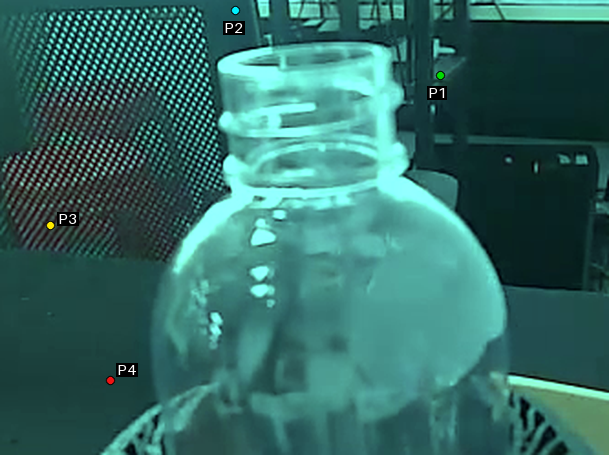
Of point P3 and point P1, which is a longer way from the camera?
point P1
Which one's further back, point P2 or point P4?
point P2
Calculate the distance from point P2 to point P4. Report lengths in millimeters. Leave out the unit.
249
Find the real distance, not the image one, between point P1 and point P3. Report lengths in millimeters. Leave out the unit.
759
